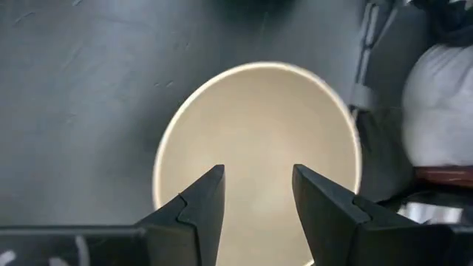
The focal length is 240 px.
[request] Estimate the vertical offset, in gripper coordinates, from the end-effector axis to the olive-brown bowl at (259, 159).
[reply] 45 mm down
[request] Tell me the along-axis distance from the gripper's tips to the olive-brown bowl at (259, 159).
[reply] approximately 112 mm
